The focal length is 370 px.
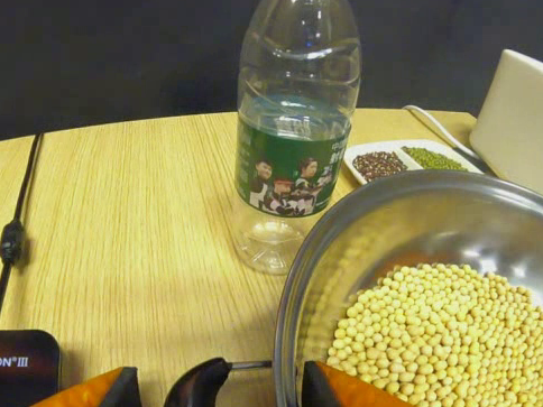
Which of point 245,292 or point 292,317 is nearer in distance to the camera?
point 292,317

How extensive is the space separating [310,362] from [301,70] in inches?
5.70

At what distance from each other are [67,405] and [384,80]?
506mm

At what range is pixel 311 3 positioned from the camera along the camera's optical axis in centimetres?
13.5

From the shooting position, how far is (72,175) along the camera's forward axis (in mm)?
308

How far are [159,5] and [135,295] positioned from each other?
37.1 centimetres

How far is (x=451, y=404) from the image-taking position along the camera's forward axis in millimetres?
149

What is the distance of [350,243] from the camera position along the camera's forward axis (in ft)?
0.619

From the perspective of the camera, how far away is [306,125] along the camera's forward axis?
0.534ft

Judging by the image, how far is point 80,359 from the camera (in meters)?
0.168

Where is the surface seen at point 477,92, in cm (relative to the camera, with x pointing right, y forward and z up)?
(33.6, 47.9, 19.8)

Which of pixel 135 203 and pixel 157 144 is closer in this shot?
pixel 135 203

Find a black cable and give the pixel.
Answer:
[15, 238]

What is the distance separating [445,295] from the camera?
0.691 feet

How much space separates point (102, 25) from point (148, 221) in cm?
29.3

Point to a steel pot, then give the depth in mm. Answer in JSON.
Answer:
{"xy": [459, 221], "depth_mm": 223}

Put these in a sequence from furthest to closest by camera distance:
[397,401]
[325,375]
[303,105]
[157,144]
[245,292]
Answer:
[157,144] → [245,292] → [303,105] → [325,375] → [397,401]

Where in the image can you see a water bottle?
[298,112]

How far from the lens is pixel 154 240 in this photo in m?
0.254

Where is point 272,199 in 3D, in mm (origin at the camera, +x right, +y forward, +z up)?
(0, 192, 3)
